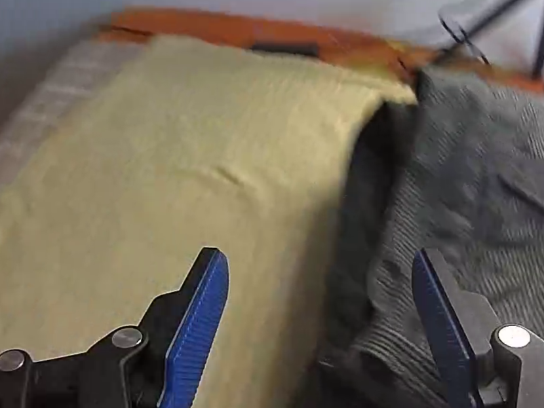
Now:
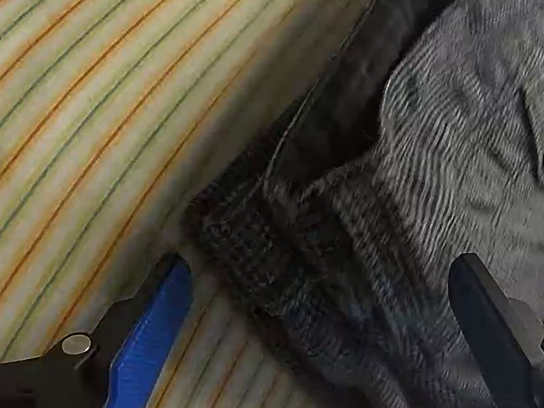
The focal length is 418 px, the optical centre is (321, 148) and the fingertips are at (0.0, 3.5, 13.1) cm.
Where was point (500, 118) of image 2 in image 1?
[491, 217]
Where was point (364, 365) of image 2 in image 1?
out of view
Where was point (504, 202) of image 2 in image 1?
[532, 271]
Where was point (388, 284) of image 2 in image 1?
[425, 386]
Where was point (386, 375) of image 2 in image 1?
out of view
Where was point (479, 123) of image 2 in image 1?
[472, 237]
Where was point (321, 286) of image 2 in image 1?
out of view
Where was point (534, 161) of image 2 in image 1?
out of view
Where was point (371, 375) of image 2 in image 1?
out of view
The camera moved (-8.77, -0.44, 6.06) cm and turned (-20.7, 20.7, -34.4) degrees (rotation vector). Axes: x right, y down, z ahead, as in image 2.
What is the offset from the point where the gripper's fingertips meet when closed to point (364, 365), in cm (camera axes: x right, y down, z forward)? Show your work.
In image 1: out of view, so can't triangulate
Depth by eye ≈ 12.1 cm
Right of the camera ≈ 1.4 cm
Down from the camera ≈ 7.0 cm
Offset = (right, down, depth) - fingertips = (1.4, 7.0, 12.1) - (0.0, 3.5, 13.1) = (1.4, 3.5, -1.0) cm
If I closed now, would that point be between the fingertips? no
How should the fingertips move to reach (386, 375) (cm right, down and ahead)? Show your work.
In image 1: out of view, so can't triangulate
Depth by eye ≈ 12.5 cm
Right of the camera ≈ 2.2 cm
Down from the camera ≈ 7.7 cm
Offset = (right, down, depth) - fingertips = (2.2, 7.7, 12.5) - (0.0, 3.5, 13.1) = (2.2, 4.2, -0.6) cm
If I closed now, would that point be between the fingertips? no
